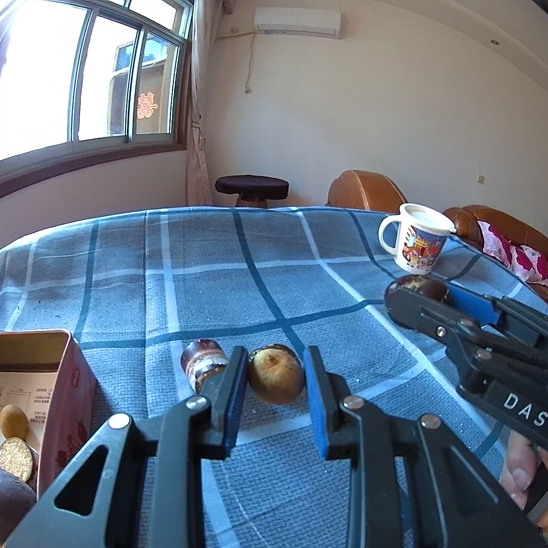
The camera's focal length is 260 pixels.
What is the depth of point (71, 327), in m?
0.198
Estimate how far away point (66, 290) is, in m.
0.232
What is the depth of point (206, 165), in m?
2.263
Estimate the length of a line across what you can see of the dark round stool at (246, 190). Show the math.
Actual size: about 57.3 cm
Endpoints: (215, 188), (288, 193)
Size in the image = sqrt((288 - 215)^2 + (193 - 188)^2) = 73 px
